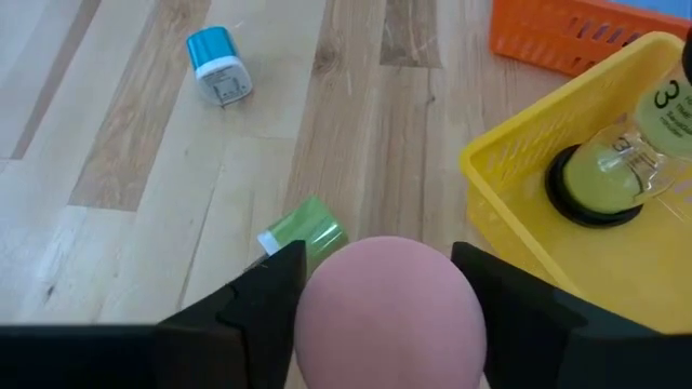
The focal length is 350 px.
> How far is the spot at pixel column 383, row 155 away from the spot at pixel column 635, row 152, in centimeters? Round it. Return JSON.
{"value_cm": 12}
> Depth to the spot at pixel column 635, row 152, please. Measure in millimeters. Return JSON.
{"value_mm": 149}
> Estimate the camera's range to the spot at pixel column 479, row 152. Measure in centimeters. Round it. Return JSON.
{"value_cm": 14}
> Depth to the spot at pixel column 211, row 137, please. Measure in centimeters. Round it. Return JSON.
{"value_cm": 22}
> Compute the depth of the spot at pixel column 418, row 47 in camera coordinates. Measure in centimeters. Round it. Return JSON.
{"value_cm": 23}
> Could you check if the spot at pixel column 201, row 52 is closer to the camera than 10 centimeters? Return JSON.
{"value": false}
